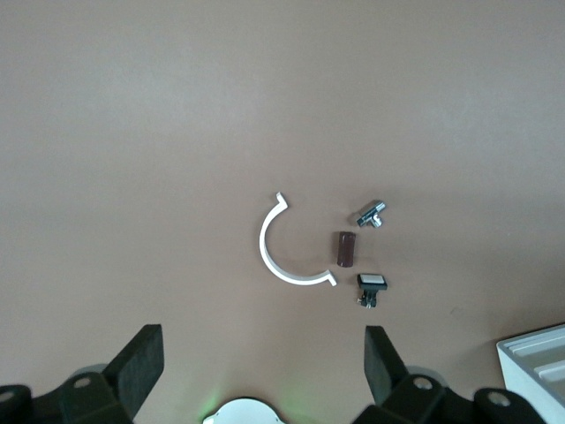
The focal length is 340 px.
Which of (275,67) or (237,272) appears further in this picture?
(237,272)

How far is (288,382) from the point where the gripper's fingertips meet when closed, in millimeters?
620

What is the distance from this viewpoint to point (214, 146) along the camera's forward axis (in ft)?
1.99

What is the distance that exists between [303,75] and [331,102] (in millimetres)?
66

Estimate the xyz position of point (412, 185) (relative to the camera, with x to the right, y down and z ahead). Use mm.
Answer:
(230, -54, 616)

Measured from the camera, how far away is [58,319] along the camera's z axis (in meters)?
0.69

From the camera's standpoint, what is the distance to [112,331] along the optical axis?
2.278 ft

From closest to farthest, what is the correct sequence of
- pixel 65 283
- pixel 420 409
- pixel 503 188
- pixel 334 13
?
pixel 420 409 < pixel 334 13 < pixel 503 188 < pixel 65 283

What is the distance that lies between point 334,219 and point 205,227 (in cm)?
24.0

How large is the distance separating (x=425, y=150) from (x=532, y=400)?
0.47 metres

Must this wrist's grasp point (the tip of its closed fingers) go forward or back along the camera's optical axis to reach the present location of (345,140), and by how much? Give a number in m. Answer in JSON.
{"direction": "forward", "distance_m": 0.436}

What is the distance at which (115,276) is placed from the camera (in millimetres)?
667

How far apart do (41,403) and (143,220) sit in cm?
57.1

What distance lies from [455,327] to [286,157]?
473 millimetres

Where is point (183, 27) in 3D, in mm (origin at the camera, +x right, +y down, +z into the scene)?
(-170, -313, 565)

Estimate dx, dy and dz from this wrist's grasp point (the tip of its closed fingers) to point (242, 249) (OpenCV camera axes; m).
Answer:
(-0.071, 0.002, 0.485)

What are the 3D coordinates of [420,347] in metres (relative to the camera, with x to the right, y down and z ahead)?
(0.274, 0.267, 0.689)

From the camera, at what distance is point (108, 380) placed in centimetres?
11.4

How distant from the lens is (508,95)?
57.9 cm

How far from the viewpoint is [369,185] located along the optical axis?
61.7 centimetres

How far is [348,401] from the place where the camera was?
72.1 centimetres

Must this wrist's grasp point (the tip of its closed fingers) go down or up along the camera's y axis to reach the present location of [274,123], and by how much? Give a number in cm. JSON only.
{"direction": "up", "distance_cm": 22.3}

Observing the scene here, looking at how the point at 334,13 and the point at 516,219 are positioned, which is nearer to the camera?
the point at 334,13

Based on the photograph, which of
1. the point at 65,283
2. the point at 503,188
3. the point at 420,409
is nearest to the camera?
the point at 420,409

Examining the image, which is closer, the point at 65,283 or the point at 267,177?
the point at 267,177

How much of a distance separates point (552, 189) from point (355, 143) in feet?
1.21

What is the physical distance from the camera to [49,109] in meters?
0.60
